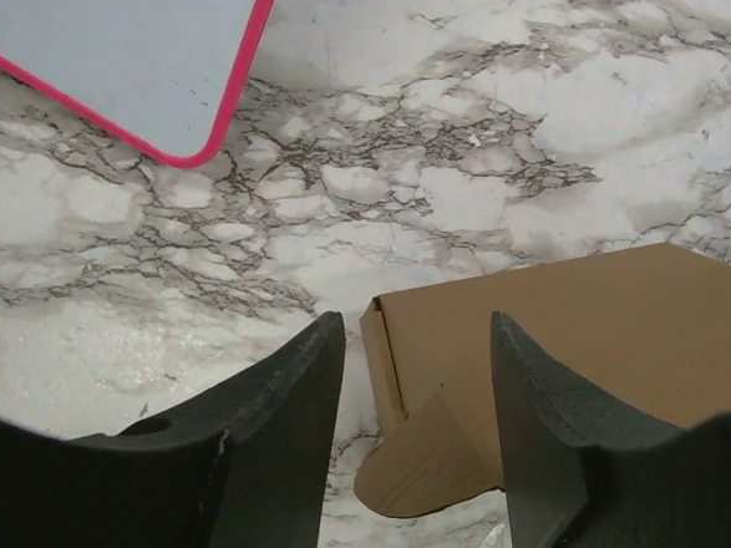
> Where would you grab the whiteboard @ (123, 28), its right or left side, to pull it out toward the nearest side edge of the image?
left
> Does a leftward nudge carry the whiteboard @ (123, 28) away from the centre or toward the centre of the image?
away from the centre
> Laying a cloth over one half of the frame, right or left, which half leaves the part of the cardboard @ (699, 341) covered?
right
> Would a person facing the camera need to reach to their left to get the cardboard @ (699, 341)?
yes
